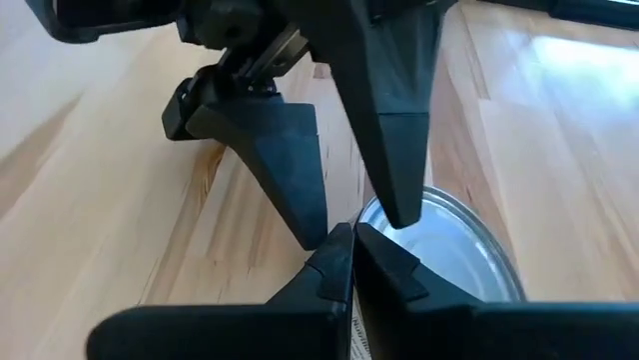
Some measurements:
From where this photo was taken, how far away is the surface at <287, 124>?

Looks like 16.7 cm.

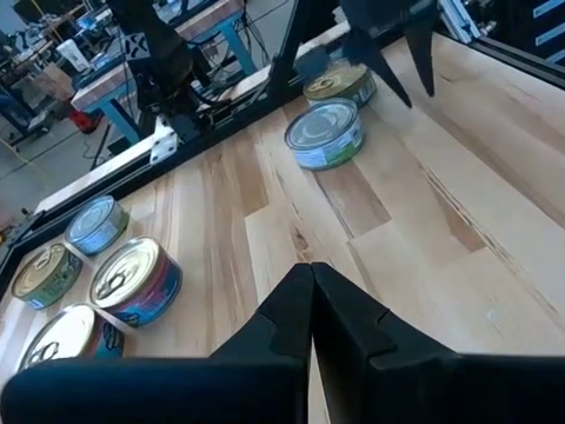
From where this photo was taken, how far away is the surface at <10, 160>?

Looks like 472.0 cm.

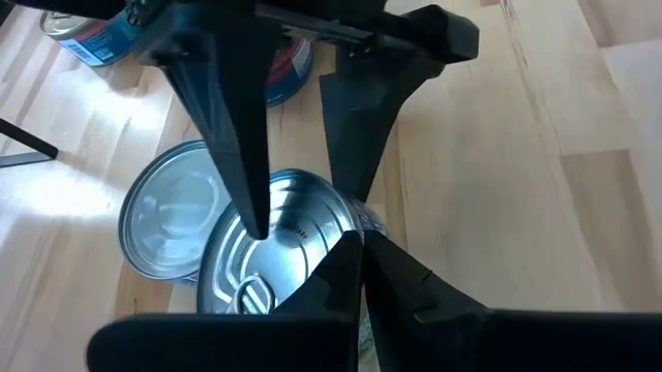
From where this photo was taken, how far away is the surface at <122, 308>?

Looks like 20.8 cm.

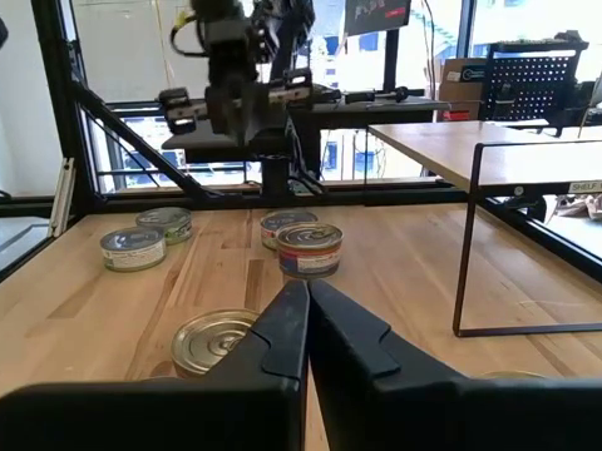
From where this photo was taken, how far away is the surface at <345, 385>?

Looks like 7.1 cm.

